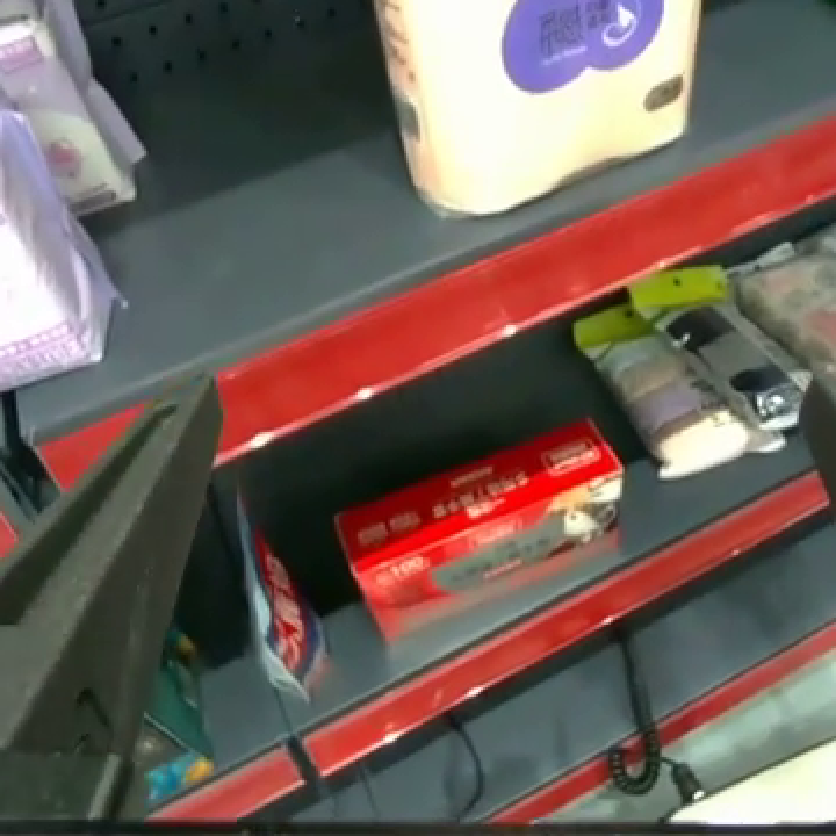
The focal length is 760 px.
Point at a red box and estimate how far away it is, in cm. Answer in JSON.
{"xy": [488, 521], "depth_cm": 59.8}
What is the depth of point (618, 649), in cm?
100.0
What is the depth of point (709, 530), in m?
0.705
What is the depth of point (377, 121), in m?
0.449
